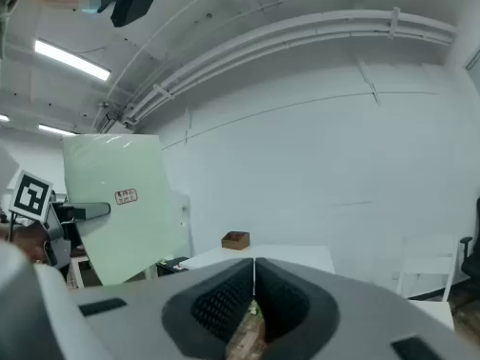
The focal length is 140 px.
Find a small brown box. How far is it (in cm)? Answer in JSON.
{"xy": [235, 240], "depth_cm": 120.6}
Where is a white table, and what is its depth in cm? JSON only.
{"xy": [292, 253], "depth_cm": 95.0}
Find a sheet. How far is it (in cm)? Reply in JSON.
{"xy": [120, 216], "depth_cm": 25.5}
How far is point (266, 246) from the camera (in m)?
1.18
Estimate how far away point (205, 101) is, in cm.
202.0
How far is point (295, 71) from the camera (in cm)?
144.1
